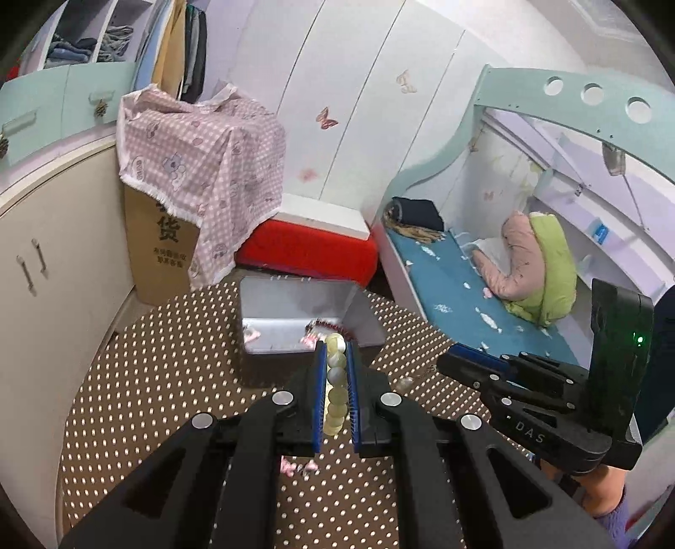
> Along the camera's optical axis, how much farther is pixel (447, 379) than pixel (219, 465)? Reply in plain English.
By about 10.9 inches.
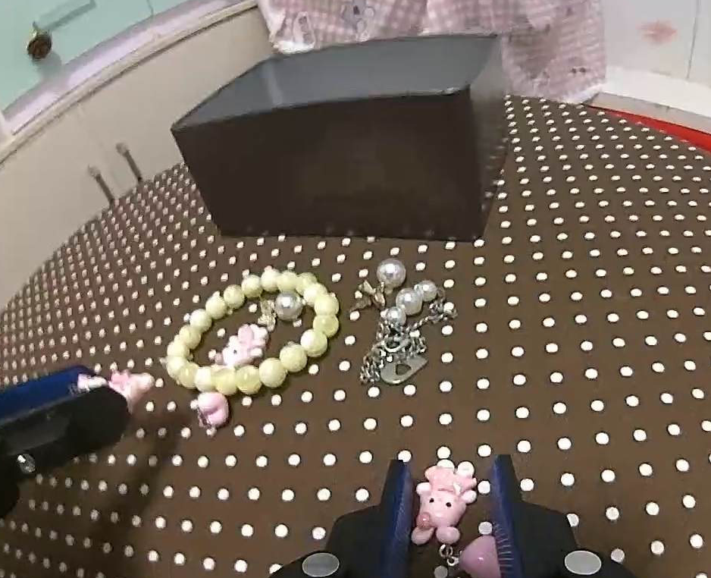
> Along the camera's optical axis, how much farther is pixel (540, 114) than pixel (515, 331)? Reply in plain English.
By about 4.8 inches.
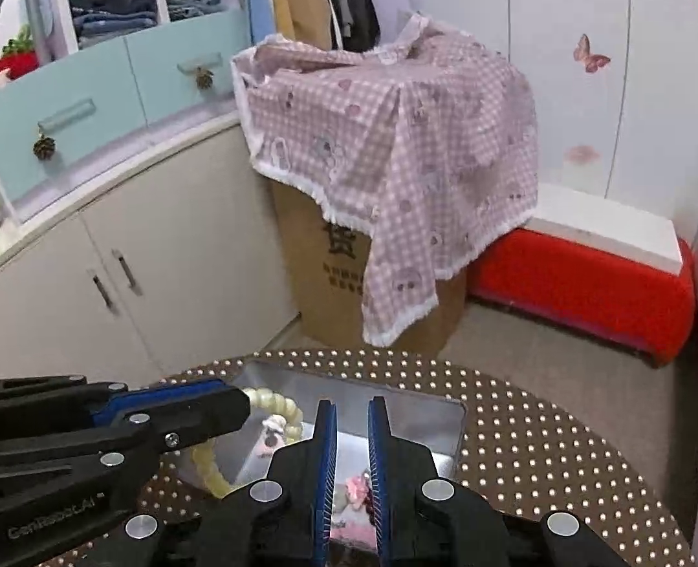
> Along the camera's optical axis, how much farther is pixel (290, 233) than pixel (218, 525)? Reply in plain English.
By about 42.0 inches.
